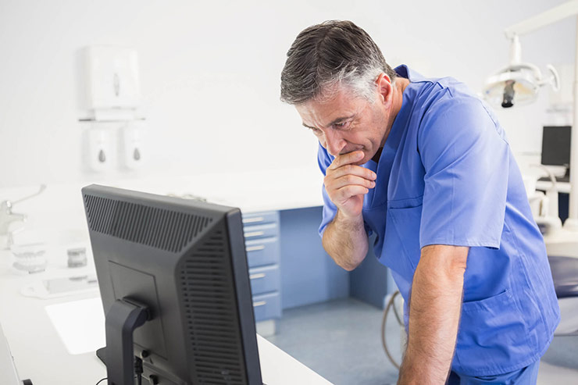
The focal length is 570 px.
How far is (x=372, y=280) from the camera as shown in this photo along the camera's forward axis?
13.9ft

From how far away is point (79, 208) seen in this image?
361 centimetres

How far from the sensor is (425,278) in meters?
1.08

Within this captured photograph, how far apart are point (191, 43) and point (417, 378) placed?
335 centimetres

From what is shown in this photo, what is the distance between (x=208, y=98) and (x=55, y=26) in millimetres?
1087

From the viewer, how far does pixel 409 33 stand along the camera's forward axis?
4828mm

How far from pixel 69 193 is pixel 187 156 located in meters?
0.83

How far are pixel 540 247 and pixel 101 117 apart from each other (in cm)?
297

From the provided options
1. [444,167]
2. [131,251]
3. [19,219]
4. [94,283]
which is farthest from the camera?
[19,219]

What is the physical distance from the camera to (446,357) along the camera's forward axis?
1.06 meters

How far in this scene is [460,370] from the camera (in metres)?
1.33

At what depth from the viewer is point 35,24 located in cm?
346

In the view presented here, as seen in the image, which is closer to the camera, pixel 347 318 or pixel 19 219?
pixel 19 219

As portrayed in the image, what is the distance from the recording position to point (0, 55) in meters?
3.39

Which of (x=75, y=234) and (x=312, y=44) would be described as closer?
(x=312, y=44)

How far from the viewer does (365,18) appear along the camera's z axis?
15.0 ft

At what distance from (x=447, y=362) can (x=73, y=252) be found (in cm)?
172

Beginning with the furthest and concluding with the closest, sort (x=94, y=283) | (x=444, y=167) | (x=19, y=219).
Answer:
1. (x=19, y=219)
2. (x=94, y=283)
3. (x=444, y=167)

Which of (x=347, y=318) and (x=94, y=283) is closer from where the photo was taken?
(x=94, y=283)

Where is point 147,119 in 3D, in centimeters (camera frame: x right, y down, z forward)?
(-95, -49, 385)

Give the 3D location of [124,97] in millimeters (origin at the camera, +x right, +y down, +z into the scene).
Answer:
(-1039, -602, 3623)

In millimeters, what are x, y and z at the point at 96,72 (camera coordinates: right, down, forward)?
(-1188, -742, 3539)

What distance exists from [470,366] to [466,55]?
4.44 metres
